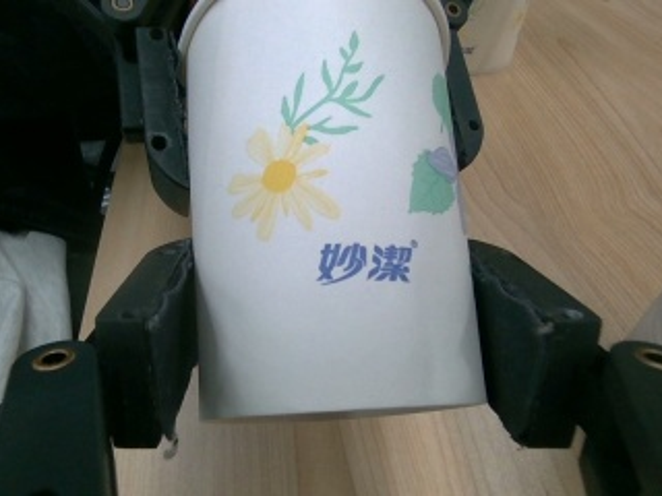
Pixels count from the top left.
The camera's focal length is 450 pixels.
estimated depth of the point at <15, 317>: 0.246 metres
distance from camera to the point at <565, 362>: 0.068 metres
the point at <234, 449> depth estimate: 0.193 metres
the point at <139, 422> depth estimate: 0.064 metres
